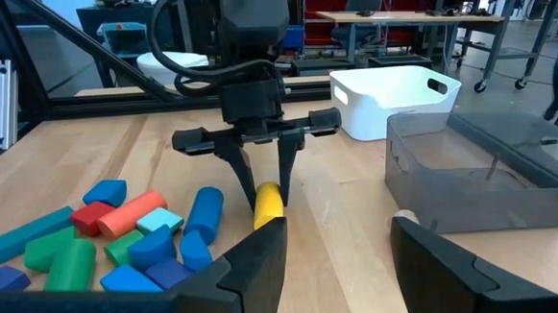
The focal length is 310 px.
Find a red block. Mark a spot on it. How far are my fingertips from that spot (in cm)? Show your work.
Where the fingertips would meet: at (338, 227), depth ≈ 10.9 cm
Red block: at (84, 217), depth ≈ 31.3 cm
Forward = object depth − fingertip depth = 31.3 − 10.9 = 20.4 cm
Right of the fingertips ≈ -23.8 cm
Down from the fingertips ≈ 2.5 cm
Straight-line distance = √(forward² + right² + down²) = √(20.4² + (-23.8)² + 2.5²) = 31.4 cm
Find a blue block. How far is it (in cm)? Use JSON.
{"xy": [109, 191], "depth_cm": 35.2}
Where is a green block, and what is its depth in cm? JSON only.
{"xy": [43, 248], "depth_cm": 27.9}
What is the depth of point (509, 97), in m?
3.095
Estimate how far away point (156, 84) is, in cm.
58.4
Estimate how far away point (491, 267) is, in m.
0.069
